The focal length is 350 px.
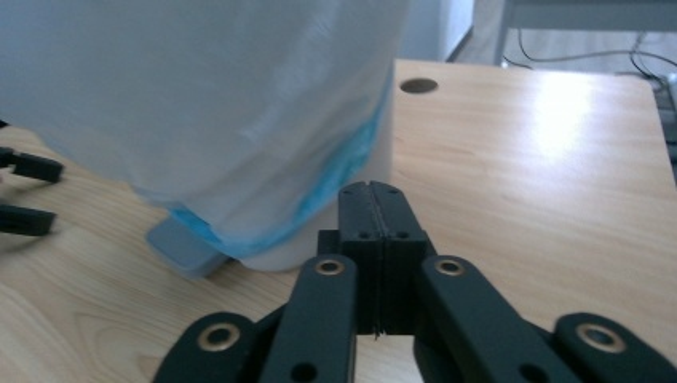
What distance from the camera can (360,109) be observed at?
187 mm

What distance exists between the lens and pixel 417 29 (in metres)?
1.730

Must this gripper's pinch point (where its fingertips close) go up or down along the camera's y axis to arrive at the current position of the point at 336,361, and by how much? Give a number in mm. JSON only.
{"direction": "down", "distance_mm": 18}

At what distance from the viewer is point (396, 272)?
0.080m

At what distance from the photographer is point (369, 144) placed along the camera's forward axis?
0.214 meters

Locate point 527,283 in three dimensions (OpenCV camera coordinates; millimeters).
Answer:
(122, 59, 222)

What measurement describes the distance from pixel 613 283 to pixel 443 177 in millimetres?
141

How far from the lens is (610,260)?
0.740ft

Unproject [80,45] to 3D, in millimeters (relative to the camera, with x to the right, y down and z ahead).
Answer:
(-89, -51, 119)

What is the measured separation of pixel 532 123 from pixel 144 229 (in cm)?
39.0

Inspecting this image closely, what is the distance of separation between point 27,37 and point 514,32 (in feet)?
8.582

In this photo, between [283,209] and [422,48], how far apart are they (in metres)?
1.808

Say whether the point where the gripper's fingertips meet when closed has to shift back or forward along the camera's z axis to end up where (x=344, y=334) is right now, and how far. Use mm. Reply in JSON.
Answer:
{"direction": "back", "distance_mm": 58}

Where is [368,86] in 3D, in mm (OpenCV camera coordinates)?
(15, -52, 175)

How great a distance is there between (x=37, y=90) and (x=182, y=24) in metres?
0.064

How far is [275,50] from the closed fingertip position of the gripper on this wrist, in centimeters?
7.4

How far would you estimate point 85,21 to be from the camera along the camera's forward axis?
0.375 feet

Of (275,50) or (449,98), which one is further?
(449,98)

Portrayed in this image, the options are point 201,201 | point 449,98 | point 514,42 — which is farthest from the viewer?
point 514,42

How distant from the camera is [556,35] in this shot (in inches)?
84.44

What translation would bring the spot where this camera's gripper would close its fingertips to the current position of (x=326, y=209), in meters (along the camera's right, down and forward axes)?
(-0.016, 0.006, 0.122)

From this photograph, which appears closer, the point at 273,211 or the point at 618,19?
the point at 273,211

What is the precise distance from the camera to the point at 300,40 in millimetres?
138

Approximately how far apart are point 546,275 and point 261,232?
185mm

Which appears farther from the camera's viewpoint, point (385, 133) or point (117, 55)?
point (385, 133)

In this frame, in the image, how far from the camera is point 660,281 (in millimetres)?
211

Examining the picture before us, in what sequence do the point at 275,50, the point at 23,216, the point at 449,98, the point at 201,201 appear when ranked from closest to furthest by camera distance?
the point at 275,50, the point at 201,201, the point at 23,216, the point at 449,98
